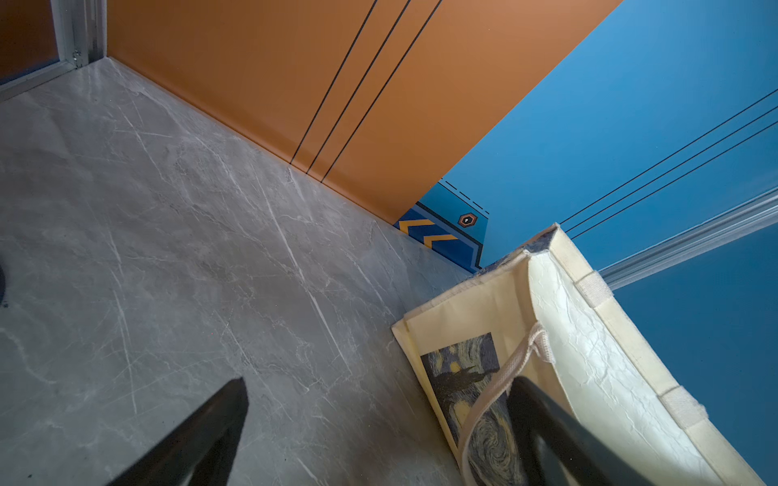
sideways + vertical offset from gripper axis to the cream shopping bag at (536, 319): Right 6.1 inches and down 4.1 inches.
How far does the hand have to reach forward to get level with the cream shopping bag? 5.8 inches.
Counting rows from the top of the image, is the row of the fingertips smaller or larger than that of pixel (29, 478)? Smaller.
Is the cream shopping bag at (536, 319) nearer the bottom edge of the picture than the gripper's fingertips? No.
